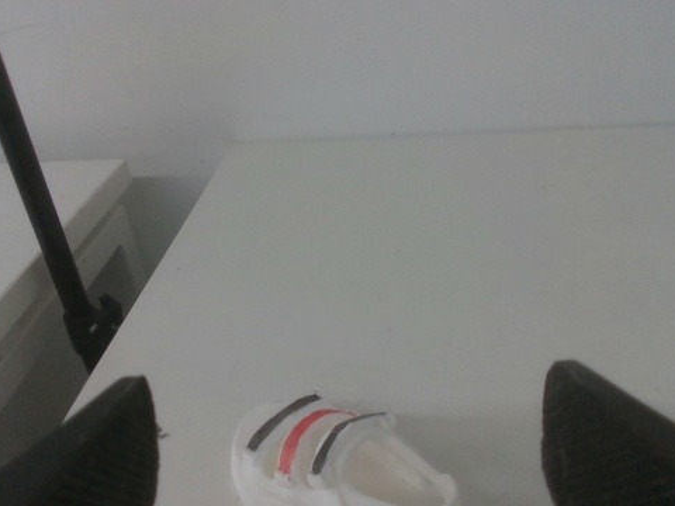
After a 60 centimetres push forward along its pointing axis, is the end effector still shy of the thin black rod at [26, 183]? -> No
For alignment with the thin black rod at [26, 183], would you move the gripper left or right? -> left
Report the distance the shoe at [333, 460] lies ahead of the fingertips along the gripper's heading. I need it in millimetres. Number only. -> 101
